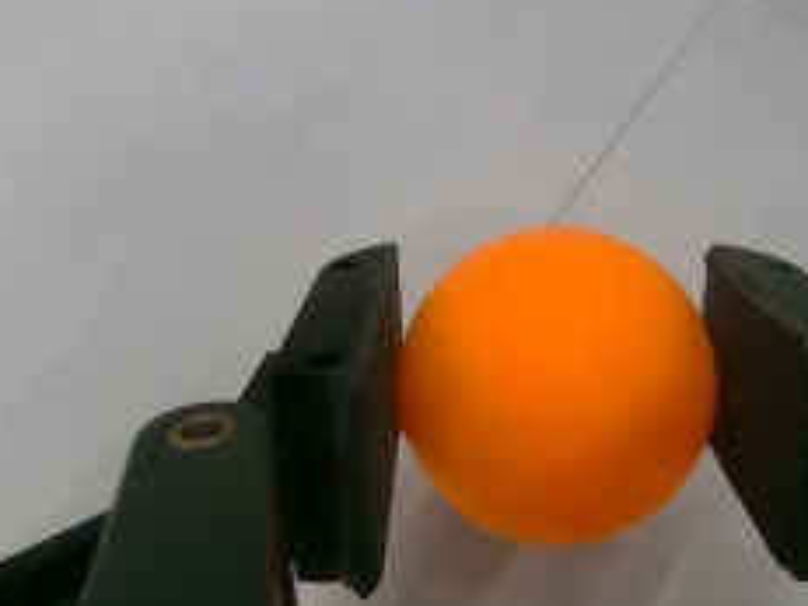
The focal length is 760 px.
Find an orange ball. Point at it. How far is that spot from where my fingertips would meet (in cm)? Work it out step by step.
Where the fingertips would meet: pixel (536, 341), depth ≈ 10.8 cm
Orange ball: pixel (557, 380), depth ≈ 8.0 cm
Forward = object depth - fingertip depth = 8.0 - 10.8 = -2.8 cm
Right of the fingertips ≈ 0.1 cm
Down from the fingertips ≈ 0.5 cm
Straight-line distance = √(forward² + right² + down²) = √((-2.8)² + 0.1² + 0.5²) = 2.8 cm
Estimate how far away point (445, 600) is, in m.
0.12
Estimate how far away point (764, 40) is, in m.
0.17
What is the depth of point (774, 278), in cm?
9.9
